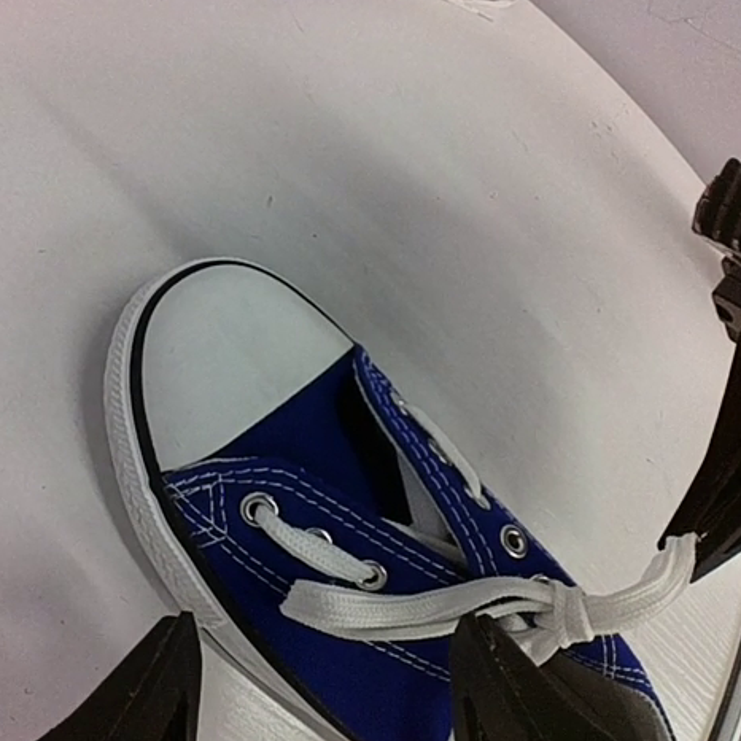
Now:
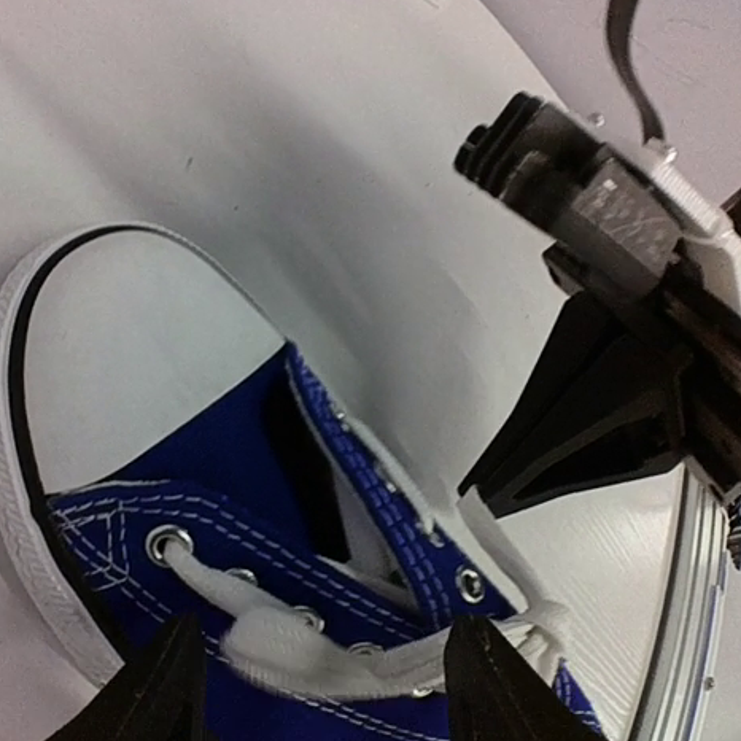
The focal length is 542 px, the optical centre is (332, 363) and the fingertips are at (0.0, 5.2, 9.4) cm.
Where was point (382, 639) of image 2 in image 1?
[435, 589]
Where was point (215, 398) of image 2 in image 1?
[294, 392]
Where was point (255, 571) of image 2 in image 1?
[329, 530]
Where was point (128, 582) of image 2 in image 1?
[226, 540]
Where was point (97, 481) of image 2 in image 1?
[201, 459]
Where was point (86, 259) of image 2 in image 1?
[187, 289]
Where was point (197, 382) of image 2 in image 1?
[279, 380]
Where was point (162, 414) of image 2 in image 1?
[252, 405]
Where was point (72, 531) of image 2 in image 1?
[182, 500]
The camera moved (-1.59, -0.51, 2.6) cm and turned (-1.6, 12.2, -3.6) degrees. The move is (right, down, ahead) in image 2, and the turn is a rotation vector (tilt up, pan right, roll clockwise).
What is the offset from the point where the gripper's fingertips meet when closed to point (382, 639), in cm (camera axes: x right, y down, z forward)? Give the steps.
In image 1: (435, 589)
Lens distortion: noticeable, but triangulation still works here
Corrected for the turn = (435, 589) rotated by (1.6, -12.2, 3.6) degrees = (304, 571)
Shift in x = 304 - 382 = -78 px
Pixels from centre = 304 - 332 = -28 px
Depth = (focal length * move right - pixels from centre * move ahead) / shift = (542 * (-1.59) - (-28) * 2.6) / (-78) = (-861.78 - (-72.8)) / (-78) = -788.98 / (-78) = 10.1 cm
Right of the camera ≈ 1.0 cm
Down from the camera ≈ 5.7 cm
Offset = (right, down, depth) - fingertips = (1.0, 5.7, 10.1) - (0.0, 5.2, 9.4) = (1.0, 0.5, 0.7) cm
Between the fingers? yes
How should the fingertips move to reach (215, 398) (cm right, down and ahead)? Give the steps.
In image 1: (294, 392)
Lens distortion: small
Corrected for the turn = (294, 392) rotated by (1.6, -12.2, 3.6) degrees = (173, 371)
Shift in x = 173 - 215 = -42 px
Pixels from centre = 173 - 332 = -159 px
Depth = (focal length * move right - pixels from centre * move ahead) / shift = (542 * (-1.59) - (-159) * 2.6) / (-42) = (-861.78 - (-413.4)) / (-42) = -448.38 / (-42) = 10.7 cm
Right of the camera = (x - centre x) * depth / focal length = (215 - 332) * 10.7 / 542 = -2.3 cm
Down from the camera = (y - centre y) * depth / focal length = (398 - 363) * 10.7 / 542 = 0.7 cm
Offset = (right, down, depth) - fingertips = (-2.3, 0.7, 10.7) - (0.0, 5.2, 9.4) = (-2.3, -4.5, 1.3) cm
Between the fingers? no
